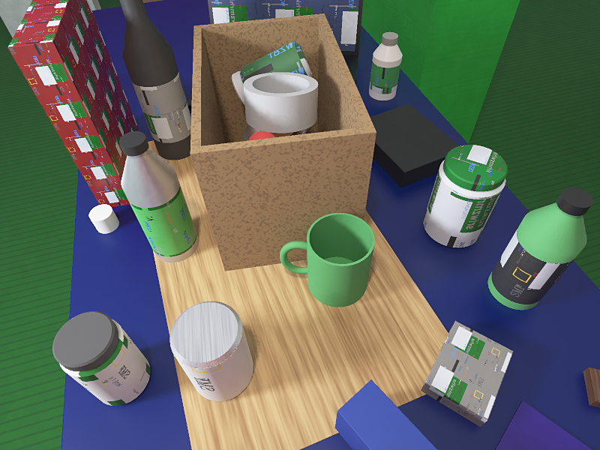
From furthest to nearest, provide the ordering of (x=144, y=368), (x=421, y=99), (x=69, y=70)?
(x=421, y=99) → (x=69, y=70) → (x=144, y=368)

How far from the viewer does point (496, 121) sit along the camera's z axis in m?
1.98

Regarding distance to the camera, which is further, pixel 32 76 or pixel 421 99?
pixel 421 99

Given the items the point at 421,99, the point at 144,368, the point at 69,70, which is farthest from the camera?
the point at 421,99

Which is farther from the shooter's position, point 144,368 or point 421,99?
point 421,99

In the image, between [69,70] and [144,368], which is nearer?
[144,368]

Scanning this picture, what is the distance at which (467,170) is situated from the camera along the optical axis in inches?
20.97

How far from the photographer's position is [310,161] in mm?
465

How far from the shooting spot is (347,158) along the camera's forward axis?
0.47 m

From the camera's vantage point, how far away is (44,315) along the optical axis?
4.492ft

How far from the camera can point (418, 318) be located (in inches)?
21.45

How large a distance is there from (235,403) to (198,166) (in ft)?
0.90

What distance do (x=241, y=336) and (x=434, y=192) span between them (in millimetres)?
336

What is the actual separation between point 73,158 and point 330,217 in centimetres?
38.6

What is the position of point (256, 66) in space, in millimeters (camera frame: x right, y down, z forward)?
(-63, -233, 607)

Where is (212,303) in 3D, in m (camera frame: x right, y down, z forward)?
(-0.094, 0.084, 0.443)

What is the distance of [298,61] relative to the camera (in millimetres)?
594

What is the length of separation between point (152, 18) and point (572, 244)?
3.816 ft

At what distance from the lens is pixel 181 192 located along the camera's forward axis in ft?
1.81

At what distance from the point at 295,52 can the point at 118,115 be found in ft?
1.07

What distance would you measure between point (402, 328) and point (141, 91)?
53.2cm

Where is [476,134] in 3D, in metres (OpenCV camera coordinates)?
(0.818, -0.419, 1.915)

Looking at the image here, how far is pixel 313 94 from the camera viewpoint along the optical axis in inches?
20.90
